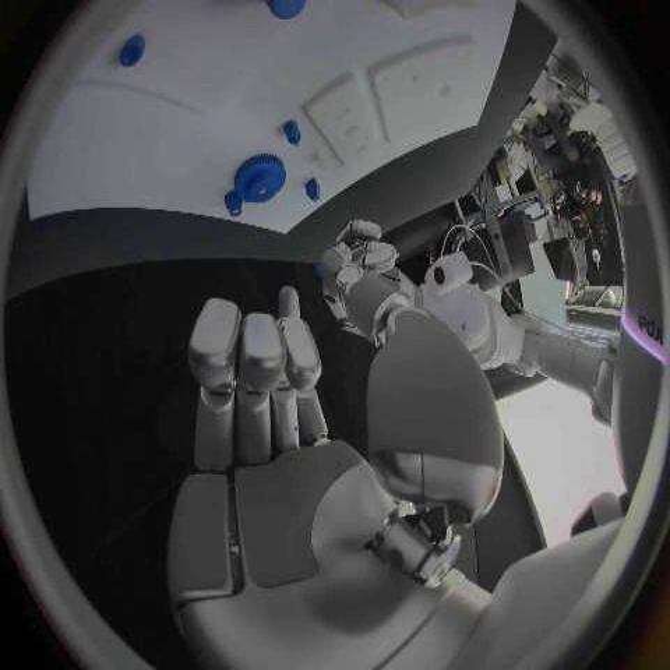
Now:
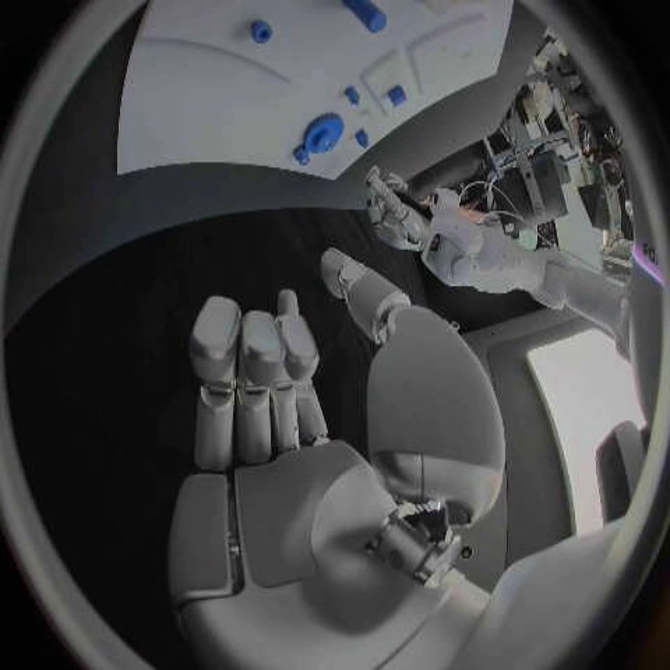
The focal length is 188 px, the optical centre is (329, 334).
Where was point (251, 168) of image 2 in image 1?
[177, 213]
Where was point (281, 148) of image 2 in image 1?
[210, 194]
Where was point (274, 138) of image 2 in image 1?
[197, 182]
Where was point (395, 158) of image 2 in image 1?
[356, 215]
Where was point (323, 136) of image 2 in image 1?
[258, 182]
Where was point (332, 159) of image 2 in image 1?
[275, 212]
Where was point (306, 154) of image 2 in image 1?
[238, 202]
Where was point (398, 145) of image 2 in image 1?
[359, 202]
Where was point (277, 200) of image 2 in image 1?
[217, 250]
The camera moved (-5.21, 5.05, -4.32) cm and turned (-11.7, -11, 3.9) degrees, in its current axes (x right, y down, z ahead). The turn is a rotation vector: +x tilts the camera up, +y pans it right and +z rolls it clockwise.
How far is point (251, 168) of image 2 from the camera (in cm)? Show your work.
Match in image 1: (177, 213)
Lens distortion: too large to triangulate
Estimated depth ≈ 22.0 cm
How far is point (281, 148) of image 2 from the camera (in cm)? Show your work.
Match in image 1: (210, 194)
Lens distortion: too large to triangulate
Estimated depth ≈ 21.1 cm
